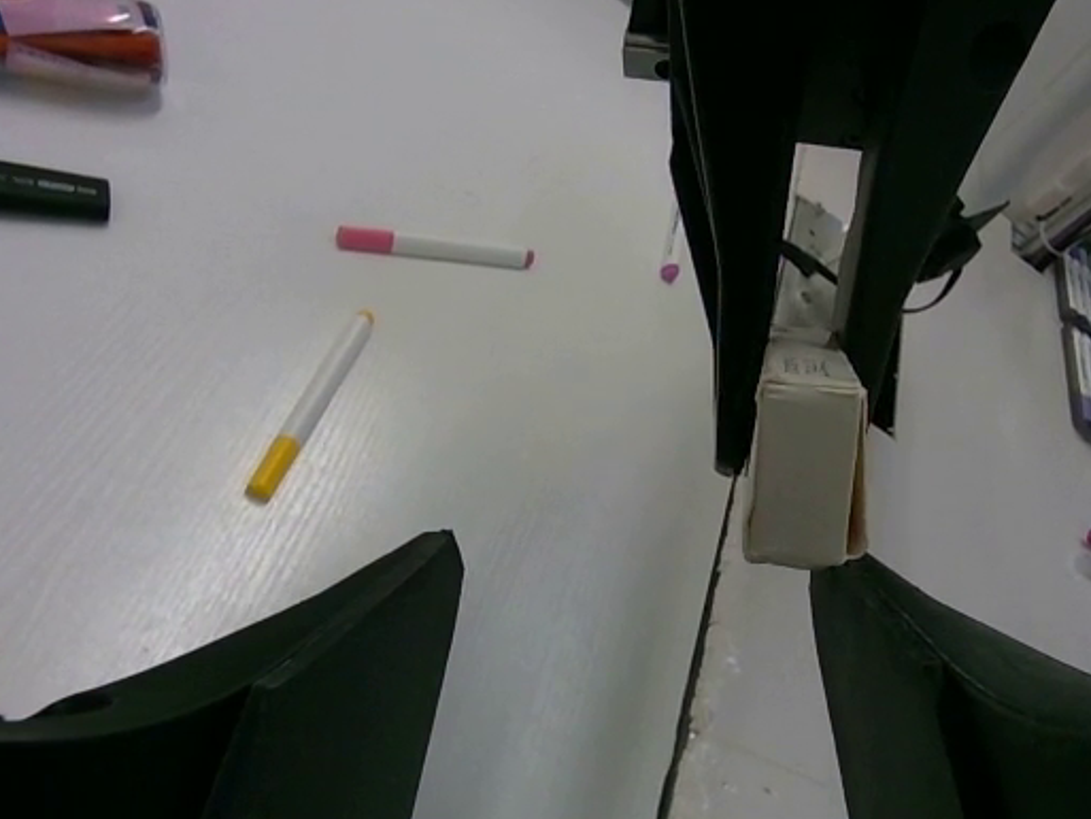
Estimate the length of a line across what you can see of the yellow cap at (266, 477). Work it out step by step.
Physical size ≈ 3.5 cm
Edge pixels: (254, 499), (291, 437)
Size in pixels = √((291 − 254)² + (499 − 437)²) = 72 px
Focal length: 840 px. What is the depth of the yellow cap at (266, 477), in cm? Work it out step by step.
Depth = focal length × physical size / size in pixels = 840 × 3.5 / 72 = 40.8 cm
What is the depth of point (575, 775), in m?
0.416
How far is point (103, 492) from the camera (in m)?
0.364
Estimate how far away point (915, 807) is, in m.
0.090
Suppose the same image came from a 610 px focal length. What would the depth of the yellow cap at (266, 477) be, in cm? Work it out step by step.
Depth = focal length × physical size / size in pixels = 610 × 3.5 / 72 = 29.7 cm
